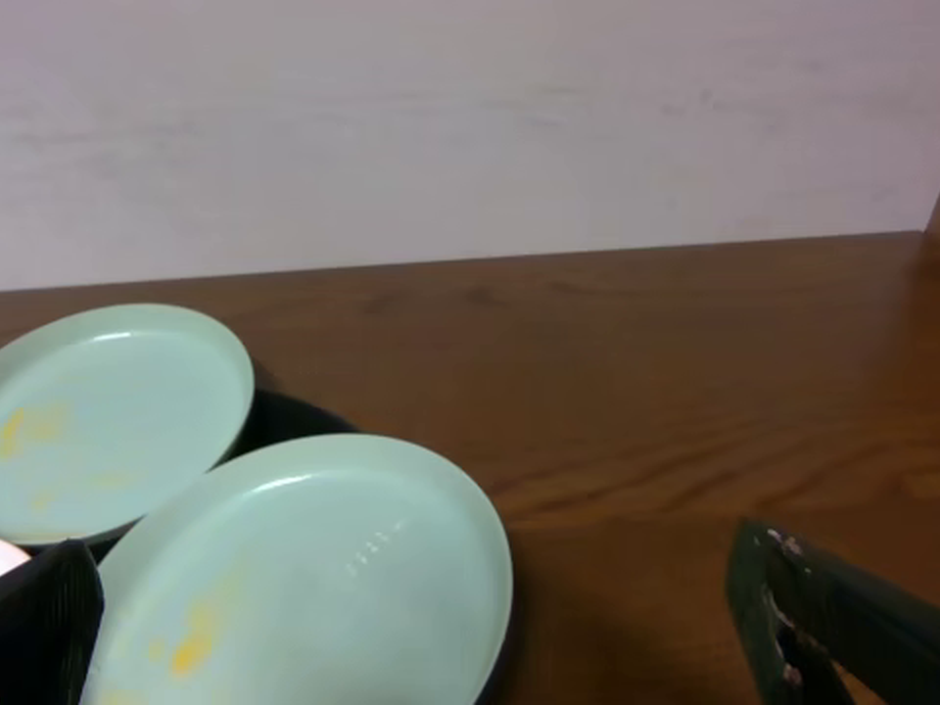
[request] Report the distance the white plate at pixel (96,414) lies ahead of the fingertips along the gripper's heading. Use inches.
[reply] Around 10.8 inches forward.
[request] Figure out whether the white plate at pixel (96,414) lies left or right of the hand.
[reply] From what I can see, left.
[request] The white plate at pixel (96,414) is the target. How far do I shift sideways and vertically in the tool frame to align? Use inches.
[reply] It's 7.5 inches left and 5.2 inches down in the gripper's frame.
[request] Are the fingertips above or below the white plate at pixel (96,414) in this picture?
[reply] The fingertips appear below the white plate at pixel (96,414) in the picture.
